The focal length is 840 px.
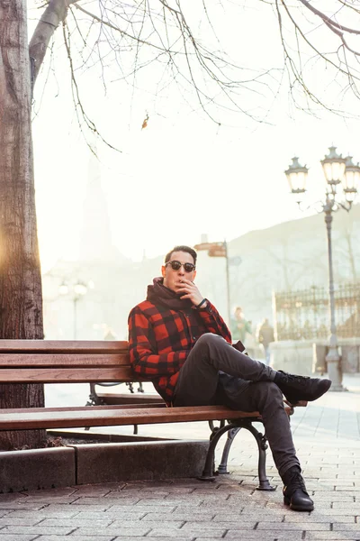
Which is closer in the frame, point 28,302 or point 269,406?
point 269,406

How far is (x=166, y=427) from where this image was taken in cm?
950

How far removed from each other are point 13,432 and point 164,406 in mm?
1131

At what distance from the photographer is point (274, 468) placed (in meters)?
5.90

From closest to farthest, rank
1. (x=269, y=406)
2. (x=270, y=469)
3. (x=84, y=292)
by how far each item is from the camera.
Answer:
(x=269, y=406) < (x=270, y=469) < (x=84, y=292)

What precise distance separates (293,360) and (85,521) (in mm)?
21289

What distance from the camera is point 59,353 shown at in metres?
5.29

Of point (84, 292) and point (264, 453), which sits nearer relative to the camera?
point (264, 453)

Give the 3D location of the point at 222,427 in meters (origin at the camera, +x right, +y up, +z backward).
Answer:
(0.26, -0.97, -5.16)

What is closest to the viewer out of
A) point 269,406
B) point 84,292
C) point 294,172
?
point 269,406

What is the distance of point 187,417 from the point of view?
476cm

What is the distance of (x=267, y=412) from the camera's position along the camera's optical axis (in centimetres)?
468

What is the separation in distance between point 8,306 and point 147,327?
44.1 inches

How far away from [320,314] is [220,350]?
68.7 feet

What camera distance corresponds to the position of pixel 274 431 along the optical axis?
15.0 feet

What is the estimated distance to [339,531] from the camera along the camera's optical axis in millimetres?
3725

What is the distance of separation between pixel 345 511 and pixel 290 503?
11.2 inches

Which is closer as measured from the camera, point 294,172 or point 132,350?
point 132,350

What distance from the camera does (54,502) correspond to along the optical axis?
450 cm

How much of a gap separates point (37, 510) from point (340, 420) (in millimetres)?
6673

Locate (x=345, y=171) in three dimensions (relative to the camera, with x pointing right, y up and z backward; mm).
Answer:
(3473, 2073, -17641)

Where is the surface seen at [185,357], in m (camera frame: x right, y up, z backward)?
(0.04, -0.54, -5.19)

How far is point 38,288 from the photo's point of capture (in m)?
5.97
